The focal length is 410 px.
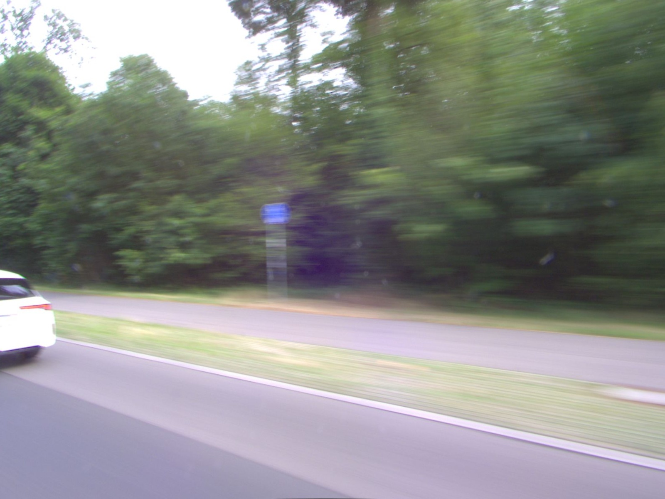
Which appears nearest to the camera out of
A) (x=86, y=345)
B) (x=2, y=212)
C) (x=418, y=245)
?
(x=86, y=345)

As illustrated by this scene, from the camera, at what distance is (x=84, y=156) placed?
55.1 feet

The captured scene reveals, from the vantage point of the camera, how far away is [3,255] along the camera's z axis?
28.3 m

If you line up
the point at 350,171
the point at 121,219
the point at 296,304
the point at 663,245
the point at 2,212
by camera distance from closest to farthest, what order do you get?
the point at 663,245, the point at 296,304, the point at 350,171, the point at 121,219, the point at 2,212

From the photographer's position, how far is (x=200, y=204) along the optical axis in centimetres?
1637

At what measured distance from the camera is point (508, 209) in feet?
36.9

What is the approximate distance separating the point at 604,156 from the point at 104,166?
18.6 metres

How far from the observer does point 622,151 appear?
9.59 metres

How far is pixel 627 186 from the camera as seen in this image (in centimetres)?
825

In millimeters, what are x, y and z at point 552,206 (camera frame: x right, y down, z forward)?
(5101, -963, 9567)

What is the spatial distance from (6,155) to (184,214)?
49.4 feet

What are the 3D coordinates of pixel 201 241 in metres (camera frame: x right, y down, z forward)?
(-5.18, -0.29, 15.99)

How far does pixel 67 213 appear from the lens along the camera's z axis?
18.9m

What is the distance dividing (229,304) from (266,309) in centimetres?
164

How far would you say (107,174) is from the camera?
2102cm

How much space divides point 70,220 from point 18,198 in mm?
5105

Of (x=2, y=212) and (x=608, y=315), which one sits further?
(x=2, y=212)

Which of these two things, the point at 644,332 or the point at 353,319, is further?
the point at 353,319

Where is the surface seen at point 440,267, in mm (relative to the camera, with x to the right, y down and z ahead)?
(3205, 502, 12190)

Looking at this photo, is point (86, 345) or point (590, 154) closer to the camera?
point (86, 345)

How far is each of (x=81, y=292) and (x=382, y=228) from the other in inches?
547

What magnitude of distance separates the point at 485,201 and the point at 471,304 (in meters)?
2.74

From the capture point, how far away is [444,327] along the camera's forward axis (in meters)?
8.69
